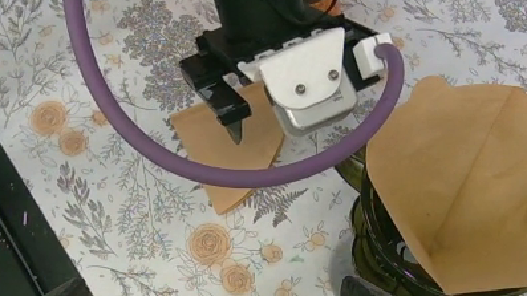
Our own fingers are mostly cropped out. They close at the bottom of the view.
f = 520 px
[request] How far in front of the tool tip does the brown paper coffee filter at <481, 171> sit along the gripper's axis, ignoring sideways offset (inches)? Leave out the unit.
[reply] 4.6
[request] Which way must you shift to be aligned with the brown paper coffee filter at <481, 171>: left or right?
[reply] right
